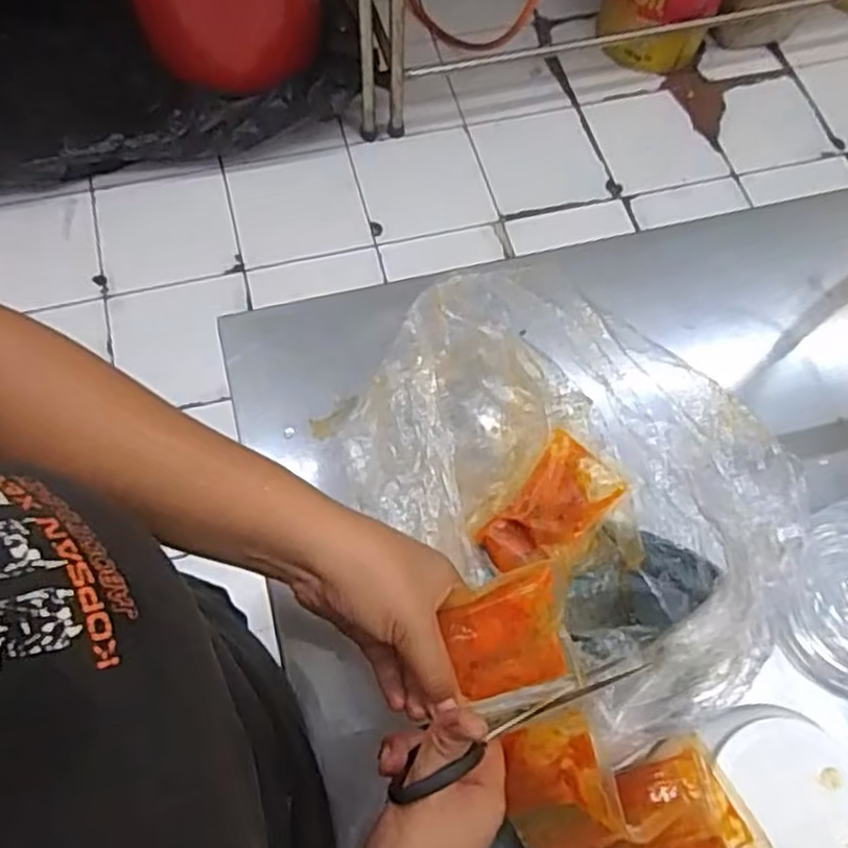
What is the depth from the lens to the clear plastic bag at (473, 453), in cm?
52.6
